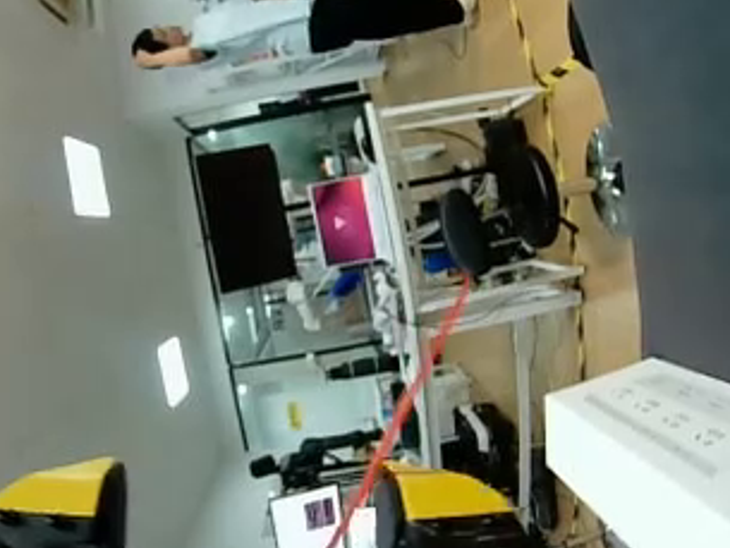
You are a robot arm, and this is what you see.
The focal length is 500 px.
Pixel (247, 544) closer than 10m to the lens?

yes

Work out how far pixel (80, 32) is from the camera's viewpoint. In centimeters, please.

around 331.8cm

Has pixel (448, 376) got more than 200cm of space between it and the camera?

yes

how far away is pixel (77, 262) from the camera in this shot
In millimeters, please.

around 2997mm

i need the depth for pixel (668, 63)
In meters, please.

around 0.280m

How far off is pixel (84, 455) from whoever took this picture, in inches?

around 103.7in

